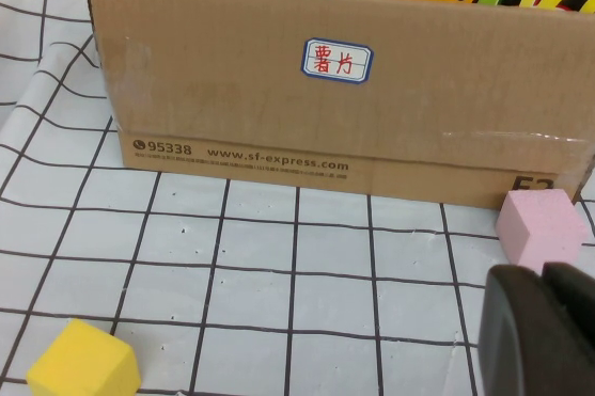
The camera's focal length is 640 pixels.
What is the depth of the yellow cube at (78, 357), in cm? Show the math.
True size ≈ 4.1 cm
Opposite edges: (38, 357), (136, 357)
Apparent size = 136 − 38 = 98 px
Distance from the camera = focal length × true size ÷ apparent size = 640 × 4.1 ÷ 98 = 26.8 cm
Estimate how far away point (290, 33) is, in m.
0.336
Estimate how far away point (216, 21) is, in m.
0.337
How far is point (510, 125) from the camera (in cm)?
35.9
